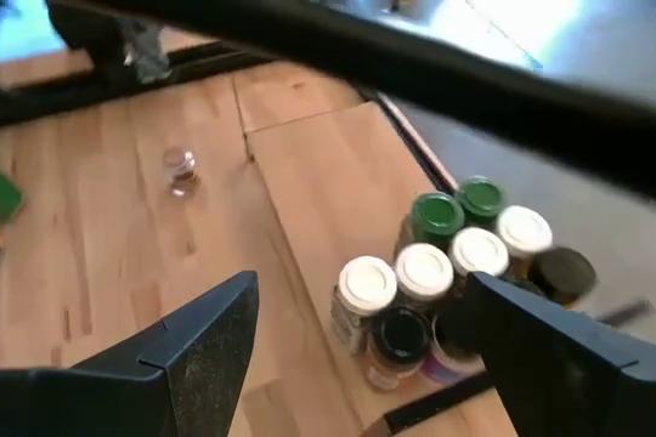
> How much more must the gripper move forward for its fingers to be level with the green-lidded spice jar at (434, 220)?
roughly 21.9 cm
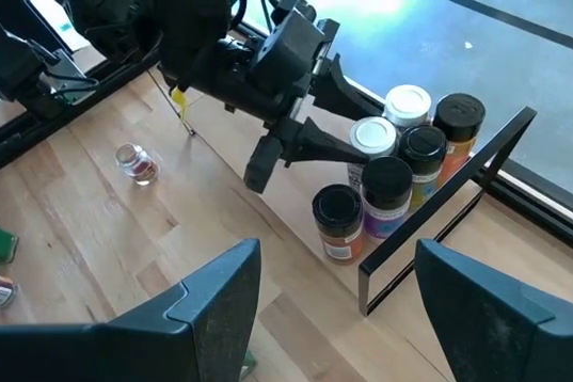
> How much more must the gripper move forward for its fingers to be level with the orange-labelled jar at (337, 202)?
roughly 19.0 cm
